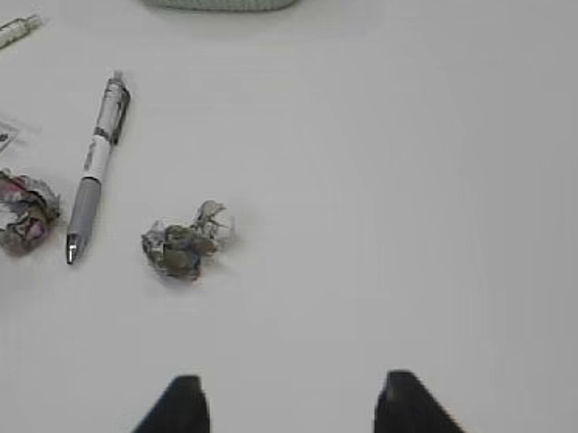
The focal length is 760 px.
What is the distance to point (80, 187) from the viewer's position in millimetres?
429

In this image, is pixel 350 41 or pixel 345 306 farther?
pixel 350 41

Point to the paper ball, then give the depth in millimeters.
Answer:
[185, 242], 390 millimeters

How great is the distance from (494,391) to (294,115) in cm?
20.8

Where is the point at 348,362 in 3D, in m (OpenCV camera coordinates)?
(0.029, 0.071, 0.367)

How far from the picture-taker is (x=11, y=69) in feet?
1.662

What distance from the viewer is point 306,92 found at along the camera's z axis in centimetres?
48.5

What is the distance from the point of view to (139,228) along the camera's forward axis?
1.386ft

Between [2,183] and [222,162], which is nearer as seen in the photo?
[2,183]

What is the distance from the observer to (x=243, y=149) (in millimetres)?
457

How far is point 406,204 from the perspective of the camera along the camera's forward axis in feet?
1.401

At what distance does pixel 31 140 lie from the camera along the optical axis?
46.6 cm

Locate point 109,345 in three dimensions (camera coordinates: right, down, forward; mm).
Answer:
(-89, 64, 378)

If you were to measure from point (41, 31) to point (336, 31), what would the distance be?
0.202 metres

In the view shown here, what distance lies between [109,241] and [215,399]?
0.373ft

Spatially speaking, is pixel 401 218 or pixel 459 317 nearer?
pixel 459 317

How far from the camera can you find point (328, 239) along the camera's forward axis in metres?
0.414

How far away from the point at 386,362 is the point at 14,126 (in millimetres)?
271
